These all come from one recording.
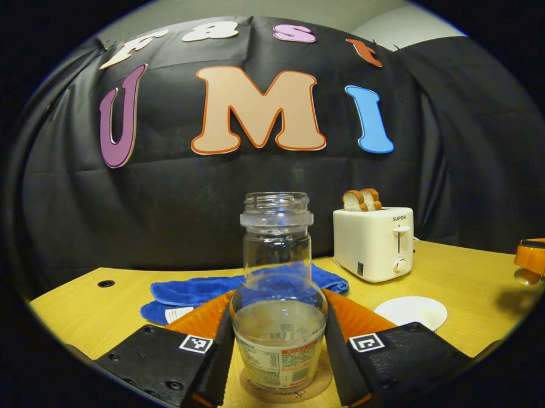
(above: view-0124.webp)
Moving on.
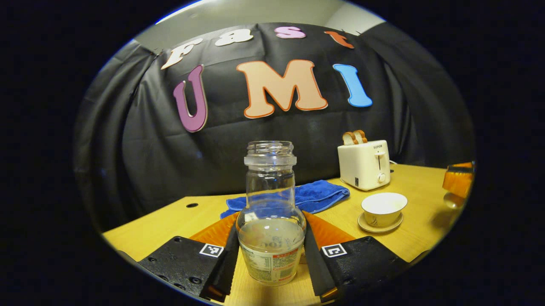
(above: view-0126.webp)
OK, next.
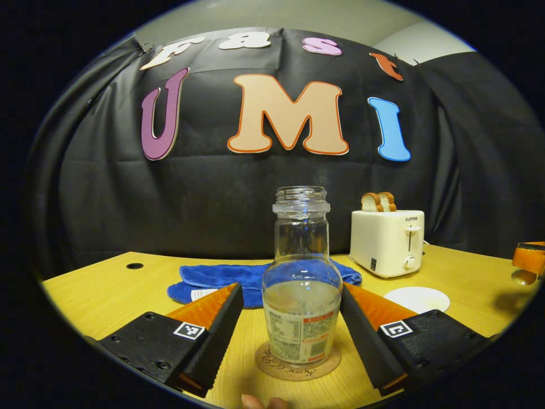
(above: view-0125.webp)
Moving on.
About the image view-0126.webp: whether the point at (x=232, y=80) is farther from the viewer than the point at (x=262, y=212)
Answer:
yep
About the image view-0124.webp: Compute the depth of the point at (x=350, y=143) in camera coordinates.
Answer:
The point at (x=350, y=143) is at a depth of 514 millimetres.
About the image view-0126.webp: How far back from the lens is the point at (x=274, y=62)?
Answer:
The distance between the lens and the point at (x=274, y=62) is 513 millimetres.
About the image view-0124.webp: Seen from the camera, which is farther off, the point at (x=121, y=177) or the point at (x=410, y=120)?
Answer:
For the point at (x=121, y=177) versus the point at (x=410, y=120), the deeper object is the point at (x=410, y=120).
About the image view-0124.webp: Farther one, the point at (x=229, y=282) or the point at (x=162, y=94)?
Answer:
Between the point at (x=229, y=282) and the point at (x=162, y=94), the one lying at greater depth is the point at (x=162, y=94).
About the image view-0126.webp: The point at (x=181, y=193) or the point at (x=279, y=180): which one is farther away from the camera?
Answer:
In terms of distance to the camera, between the point at (x=181, y=193) and the point at (x=279, y=180) the larger belongs to the point at (x=181, y=193).
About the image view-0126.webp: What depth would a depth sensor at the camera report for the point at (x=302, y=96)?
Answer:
Judging by eye, the point at (x=302, y=96) is 525 millimetres from the camera.
